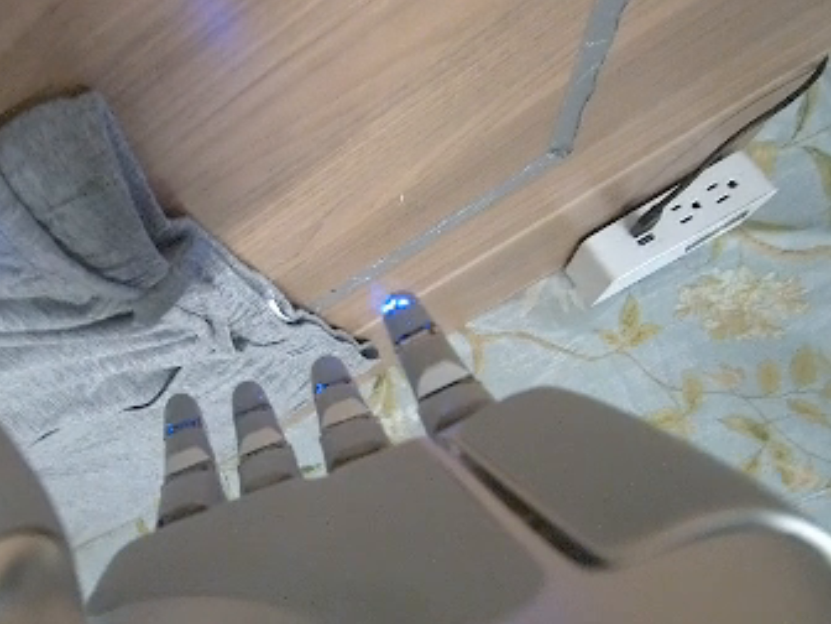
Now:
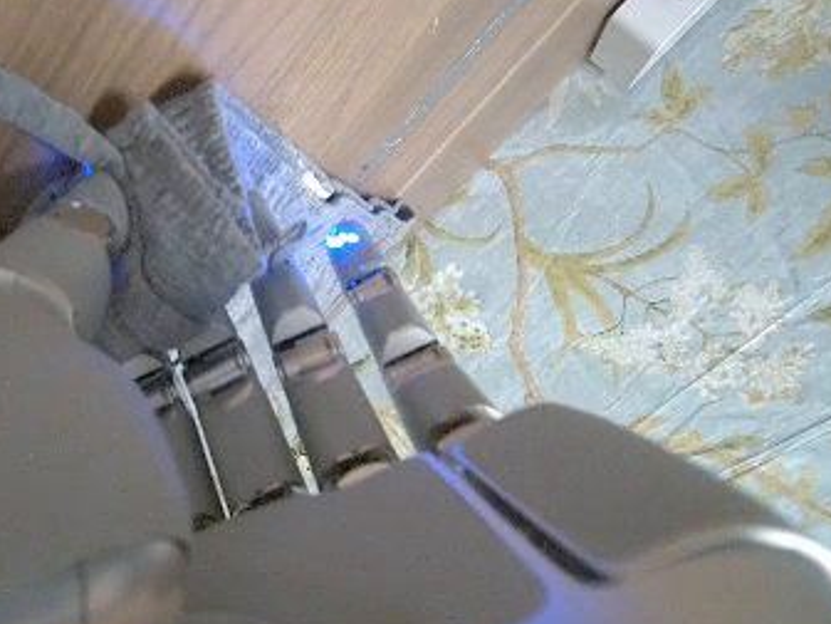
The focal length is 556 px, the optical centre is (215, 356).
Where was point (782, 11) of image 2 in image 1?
[730, 284]
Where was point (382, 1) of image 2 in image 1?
[351, 166]
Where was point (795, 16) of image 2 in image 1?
[739, 292]
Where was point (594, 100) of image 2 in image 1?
[563, 306]
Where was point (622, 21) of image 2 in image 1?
[591, 246]
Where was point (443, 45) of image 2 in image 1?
[411, 215]
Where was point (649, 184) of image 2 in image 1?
[594, 391]
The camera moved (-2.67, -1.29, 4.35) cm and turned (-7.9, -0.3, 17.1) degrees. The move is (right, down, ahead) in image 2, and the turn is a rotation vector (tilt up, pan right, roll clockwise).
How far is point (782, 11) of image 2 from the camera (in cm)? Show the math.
Same point in image 1: (730, 284)
Lens distortion: small, but non-square pixels can throw off triangulation
Depth by eye ≈ 45.7 cm
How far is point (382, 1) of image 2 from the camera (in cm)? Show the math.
Same point in image 1: (351, 166)
Lens distortion: small, but non-square pixels can throw off triangulation
Depth by eye ≈ 19.6 cm
